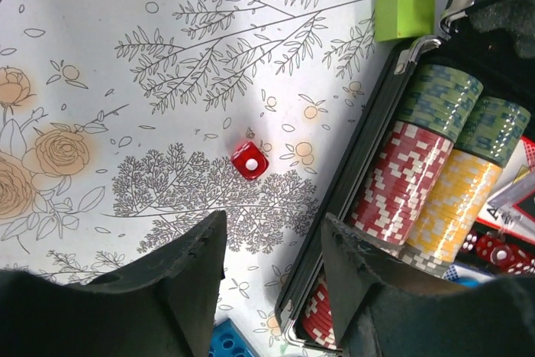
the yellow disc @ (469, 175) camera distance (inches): 7.8
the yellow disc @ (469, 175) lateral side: right
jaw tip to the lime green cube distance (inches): 5.4
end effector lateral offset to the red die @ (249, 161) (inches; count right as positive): -0.5
